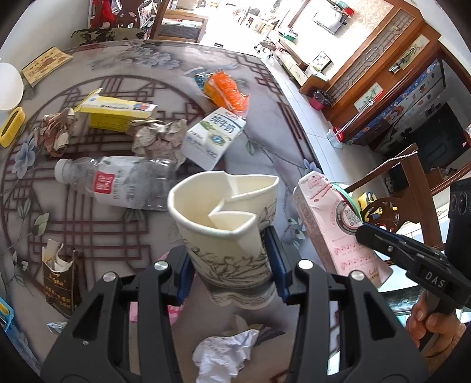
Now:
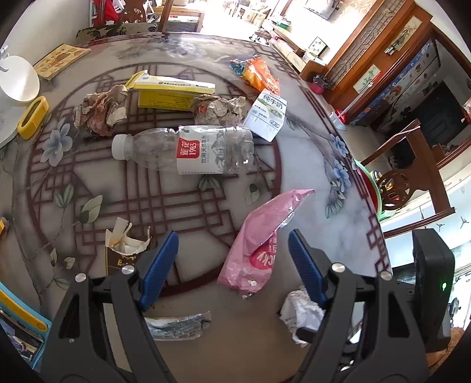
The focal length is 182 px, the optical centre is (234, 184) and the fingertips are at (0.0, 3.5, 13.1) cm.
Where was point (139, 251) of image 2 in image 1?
[62, 271]
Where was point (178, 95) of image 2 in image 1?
[120, 117]
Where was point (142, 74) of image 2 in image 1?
[92, 95]
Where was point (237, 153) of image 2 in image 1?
[149, 191]
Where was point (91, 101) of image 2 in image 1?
[47, 122]
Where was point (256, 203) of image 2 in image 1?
[180, 241]
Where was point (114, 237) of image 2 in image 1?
[47, 253]
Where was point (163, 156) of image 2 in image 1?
[87, 187]
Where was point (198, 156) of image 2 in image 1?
[110, 192]
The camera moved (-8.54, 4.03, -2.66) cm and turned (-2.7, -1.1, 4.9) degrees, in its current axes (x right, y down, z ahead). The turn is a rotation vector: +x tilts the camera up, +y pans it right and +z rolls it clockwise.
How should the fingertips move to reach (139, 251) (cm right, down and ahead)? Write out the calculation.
In image 1: (62, 271)
Lens distortion: too large to triangulate
Depth ≈ 14.3 cm
Right of the camera ≈ -8.8 cm
Down from the camera ≈ 6.2 cm
From the fingertips = (right, down, depth) − fingertips = (-8.8, 6.2, 14.3) − (0.0, 3.5, 13.1) = (-8.8, 2.7, 1.2) cm
Between the fingers? no
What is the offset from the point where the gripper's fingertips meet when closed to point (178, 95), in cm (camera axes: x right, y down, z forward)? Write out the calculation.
In image 1: (120, 117)
Lens distortion: too large to triangulate
Depth ≈ 24.0 cm
Right of the camera ≈ -8.4 cm
Down from the camera ≈ -13.5 cm
From the fingertips = (right, down, depth) − fingertips = (-8.4, -13.5, 24.0) − (0.0, 3.5, 13.1) = (-8.4, -17.0, 10.9) cm
Between the fingers? no
